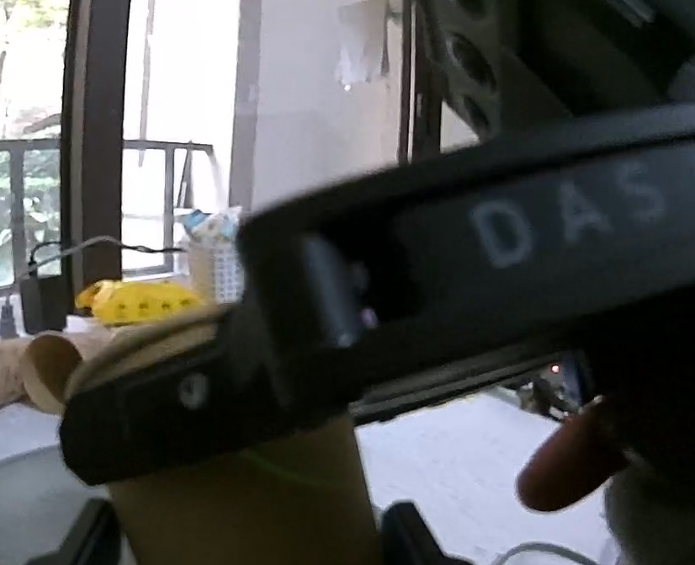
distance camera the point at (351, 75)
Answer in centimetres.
Approx. 113.4 centimeters.

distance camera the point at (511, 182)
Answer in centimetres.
Approx. 5.0 centimeters.

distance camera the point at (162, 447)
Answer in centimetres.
Approx. 7.4 centimeters.

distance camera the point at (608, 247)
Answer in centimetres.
Approx. 4.7 centimeters.

